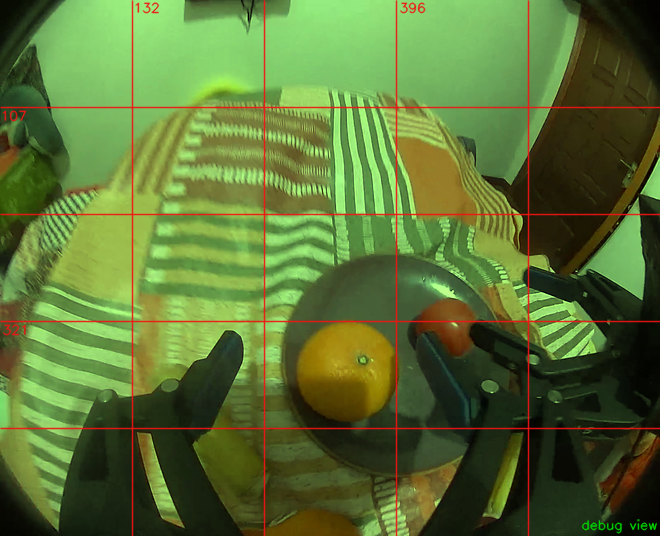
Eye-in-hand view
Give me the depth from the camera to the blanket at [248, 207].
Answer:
25 cm.
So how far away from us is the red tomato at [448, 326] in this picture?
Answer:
17 cm.
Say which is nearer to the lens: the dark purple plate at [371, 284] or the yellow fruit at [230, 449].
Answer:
The yellow fruit.
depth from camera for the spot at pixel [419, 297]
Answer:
22 cm.
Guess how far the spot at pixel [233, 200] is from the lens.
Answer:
25 cm.
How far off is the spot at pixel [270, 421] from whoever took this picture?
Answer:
15 cm.
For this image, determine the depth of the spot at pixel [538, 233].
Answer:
151 cm.
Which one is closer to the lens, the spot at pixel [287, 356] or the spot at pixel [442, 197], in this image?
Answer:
The spot at pixel [287, 356].
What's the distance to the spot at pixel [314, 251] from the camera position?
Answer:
24 cm.
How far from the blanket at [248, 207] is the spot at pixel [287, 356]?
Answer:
16 cm.
